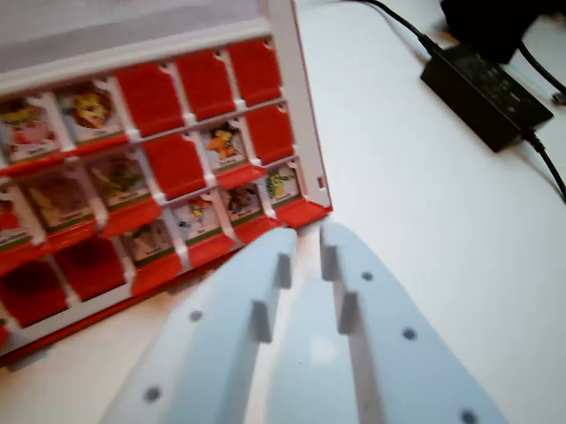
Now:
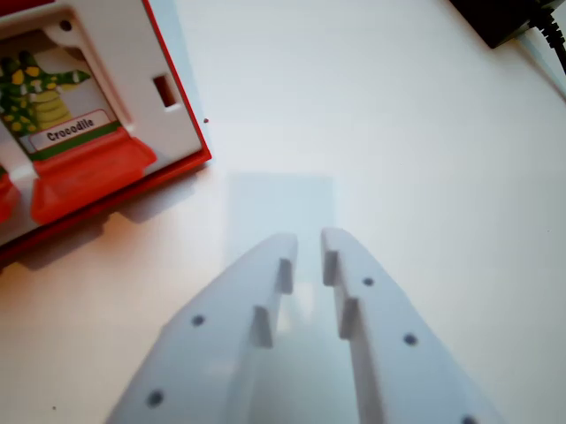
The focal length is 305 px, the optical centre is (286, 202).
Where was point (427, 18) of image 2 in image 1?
[451, 137]
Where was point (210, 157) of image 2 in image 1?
[332, 210]
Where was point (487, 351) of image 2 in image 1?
[486, 325]
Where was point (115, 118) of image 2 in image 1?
[299, 193]
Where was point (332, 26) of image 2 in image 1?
[392, 145]
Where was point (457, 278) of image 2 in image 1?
[467, 283]
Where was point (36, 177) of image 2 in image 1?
[274, 214]
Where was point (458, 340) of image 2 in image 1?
[466, 316]
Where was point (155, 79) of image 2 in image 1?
[318, 178]
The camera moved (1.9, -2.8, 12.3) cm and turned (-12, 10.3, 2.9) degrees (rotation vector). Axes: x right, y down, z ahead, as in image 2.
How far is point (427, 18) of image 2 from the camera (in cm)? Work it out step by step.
Same point in image 1: (451, 137)
Lens distortion: small
Without the rotation = (451, 137) rotated by (12, -10.3, -2.9) degrees = (389, 67)
Shift in y = 67 - 18 = 49 px
Pixels from centre = 67 - 202 = -135 px
Depth = (focal length * move down - pixels from centre * move ahead) / shift = (305 * (-2.8) - (-135) * 12.3) / 49 = (-854 - (-1660.5)) / 49 = 806.5 / 49 = 16.5 cm
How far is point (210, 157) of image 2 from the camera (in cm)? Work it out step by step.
Same point in image 1: (332, 210)
Lens distortion: small
Without the rotation = (332, 210) rotated by (12, -10.3, -2.9) degrees = (276, 145)
Shift in x = 276 - 210 = 66 px
Pixels from centre = 276 - 286 = -10 px
Depth = (focal length * move right - pixels from centre * move ahead) / shift = (305 * 1.9 - (-10) * 12.3) / 66 = (579.5 - (-123)) / 66 = 702.5 / 66 = 10.6 cm
